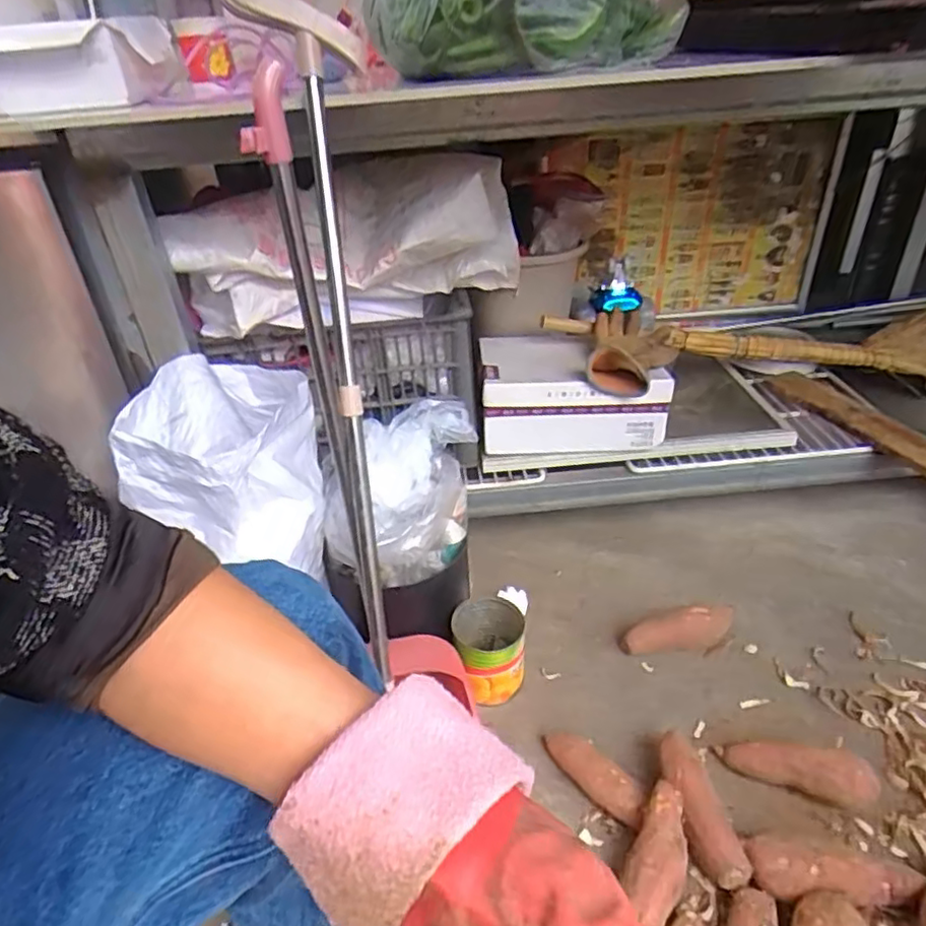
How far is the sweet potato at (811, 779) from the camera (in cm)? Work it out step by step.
Endpoints: (723, 747), (878, 799)
True size: about 19.9 cm
Apparent size = sqrt((878 - 723)^2 + (799 - 747)^2) = 163 px
Focal length: about 640 px
Depth = focal length * true size / apparent size = 640 * 19.9 / 163 = 78.1 cm
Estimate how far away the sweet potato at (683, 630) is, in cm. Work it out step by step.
Endpoints: (621, 633), (730, 627)
True size: about 16.2 cm
Apparent size = sqrt((730 - 621)^2 + (633 - 627)^2) = 109 px
Depth = focal length * true size / apparent size = 640 * 16.2 / 109 = 95.1 cm
